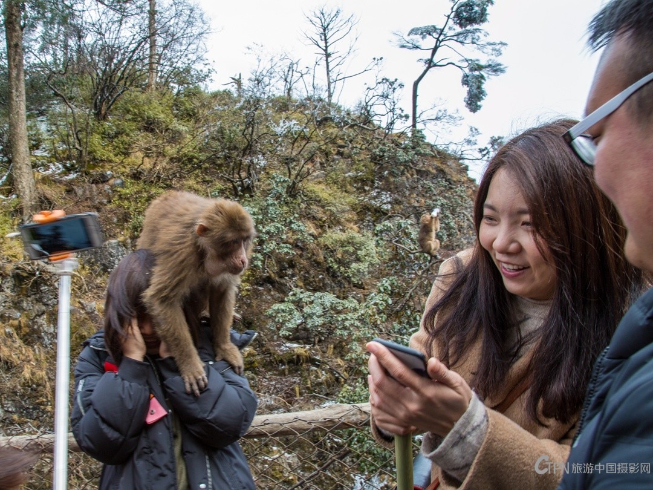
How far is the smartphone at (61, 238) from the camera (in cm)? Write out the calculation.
Edge pixels: (23, 243), (100, 227)
True size parallel to the image plane ≈ 26.1 cm
Size in the image = sqrt((100 - 23)^2 + (243 - 227)^2) = 79 px
Focal length ≈ 470 px
Distance = focal length * true size / size in the image = 470 * 26.1 / 79 = 155.3 cm
